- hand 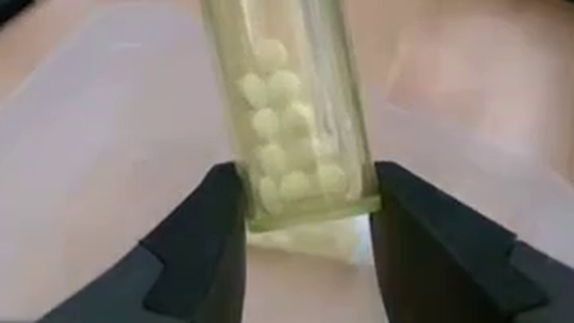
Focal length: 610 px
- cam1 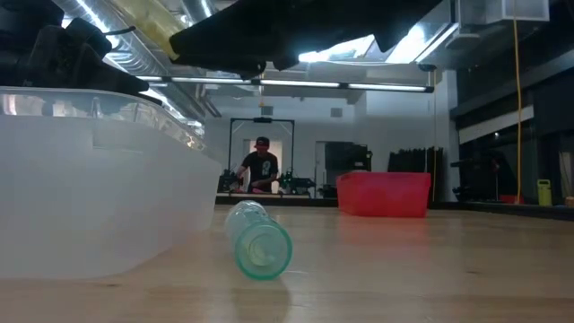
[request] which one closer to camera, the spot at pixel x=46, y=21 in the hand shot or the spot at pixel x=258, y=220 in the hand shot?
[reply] The spot at pixel x=258, y=220 in the hand shot.
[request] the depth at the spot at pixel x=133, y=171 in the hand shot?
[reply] About 26.0 cm.
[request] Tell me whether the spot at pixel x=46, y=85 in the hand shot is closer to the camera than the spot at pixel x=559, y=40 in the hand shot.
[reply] Yes.
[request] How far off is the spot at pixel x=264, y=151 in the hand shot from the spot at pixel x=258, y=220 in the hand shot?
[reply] About 1.2 cm.
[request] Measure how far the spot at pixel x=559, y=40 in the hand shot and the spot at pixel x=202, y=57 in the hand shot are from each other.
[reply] About 21.6 cm.
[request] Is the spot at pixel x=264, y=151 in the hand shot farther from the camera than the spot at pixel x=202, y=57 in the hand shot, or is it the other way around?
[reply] The spot at pixel x=202, y=57 in the hand shot.
